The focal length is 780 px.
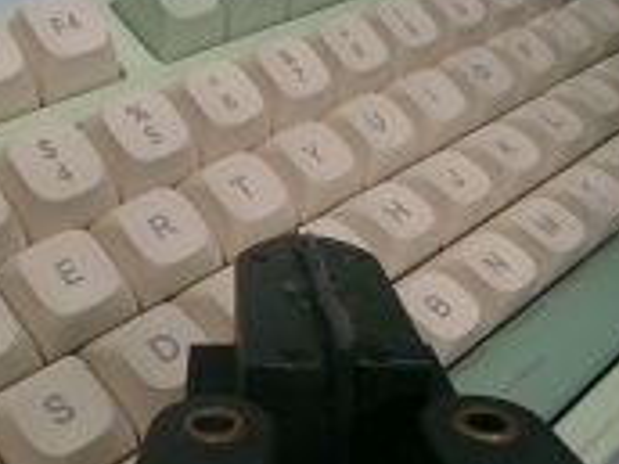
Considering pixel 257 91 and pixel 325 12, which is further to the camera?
pixel 325 12

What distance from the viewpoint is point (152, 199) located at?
13.2 centimetres

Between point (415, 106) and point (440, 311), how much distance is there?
2.06 inches

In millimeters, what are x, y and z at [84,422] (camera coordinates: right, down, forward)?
(-31, 26, 104)

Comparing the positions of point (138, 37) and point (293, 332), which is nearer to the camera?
point (293, 332)

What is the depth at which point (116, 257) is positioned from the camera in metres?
0.125

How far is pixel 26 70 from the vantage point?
138mm

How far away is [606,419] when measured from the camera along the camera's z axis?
0.145 metres

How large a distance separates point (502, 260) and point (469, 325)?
0.062 ft

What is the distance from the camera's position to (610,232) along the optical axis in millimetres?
173

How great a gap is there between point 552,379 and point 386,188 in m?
0.046

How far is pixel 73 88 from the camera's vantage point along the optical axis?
14.5 cm

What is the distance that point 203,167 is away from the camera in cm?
14.7

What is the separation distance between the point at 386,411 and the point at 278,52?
0.103 meters

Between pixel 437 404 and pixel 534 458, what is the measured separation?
1.1cm

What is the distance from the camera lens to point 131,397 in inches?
4.30

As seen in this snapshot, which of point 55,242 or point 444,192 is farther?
point 444,192

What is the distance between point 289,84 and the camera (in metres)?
0.159

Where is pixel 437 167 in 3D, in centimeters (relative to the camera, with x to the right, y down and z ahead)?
(2.5, -1.3, 16.3)

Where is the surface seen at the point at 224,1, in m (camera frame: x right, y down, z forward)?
(-0.019, -0.049, 0.170)

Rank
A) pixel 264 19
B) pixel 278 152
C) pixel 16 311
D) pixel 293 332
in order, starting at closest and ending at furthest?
1. pixel 293 332
2. pixel 16 311
3. pixel 278 152
4. pixel 264 19

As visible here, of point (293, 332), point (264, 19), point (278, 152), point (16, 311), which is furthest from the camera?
point (264, 19)

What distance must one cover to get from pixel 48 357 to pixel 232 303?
3.0cm
